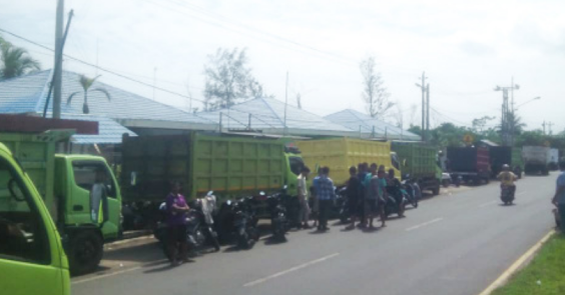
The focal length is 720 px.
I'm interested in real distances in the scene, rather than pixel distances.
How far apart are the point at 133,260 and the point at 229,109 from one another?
26.0 m

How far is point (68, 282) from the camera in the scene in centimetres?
461

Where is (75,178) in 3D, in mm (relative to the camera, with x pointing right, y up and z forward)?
(-3771, -566, 13020)

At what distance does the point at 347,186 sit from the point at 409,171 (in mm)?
10811

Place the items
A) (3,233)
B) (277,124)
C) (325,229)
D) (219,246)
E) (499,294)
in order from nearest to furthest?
(3,233)
(499,294)
(219,246)
(325,229)
(277,124)

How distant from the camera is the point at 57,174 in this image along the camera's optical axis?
41.9ft

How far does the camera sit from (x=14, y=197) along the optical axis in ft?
14.7

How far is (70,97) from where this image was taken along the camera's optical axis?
84.2 feet

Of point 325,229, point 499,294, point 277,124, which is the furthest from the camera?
point 277,124

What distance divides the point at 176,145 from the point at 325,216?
540 cm

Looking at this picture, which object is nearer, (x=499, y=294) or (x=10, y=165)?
(x=10, y=165)

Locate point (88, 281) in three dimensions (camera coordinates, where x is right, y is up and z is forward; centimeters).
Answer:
(-325, -225, 1197)

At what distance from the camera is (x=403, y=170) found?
31426 millimetres

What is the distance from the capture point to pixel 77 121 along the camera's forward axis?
8.20m

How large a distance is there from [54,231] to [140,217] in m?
12.0

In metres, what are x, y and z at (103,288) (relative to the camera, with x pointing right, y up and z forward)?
(-2.83, -2.23, 11.30)

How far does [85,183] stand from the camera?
13.3 meters

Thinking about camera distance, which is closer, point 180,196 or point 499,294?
point 499,294

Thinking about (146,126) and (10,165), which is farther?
(146,126)

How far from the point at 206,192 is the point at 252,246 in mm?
1649

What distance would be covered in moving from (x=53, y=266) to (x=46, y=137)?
4.25 meters

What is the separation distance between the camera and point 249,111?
130 feet

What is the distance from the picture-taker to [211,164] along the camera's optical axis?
16488 millimetres
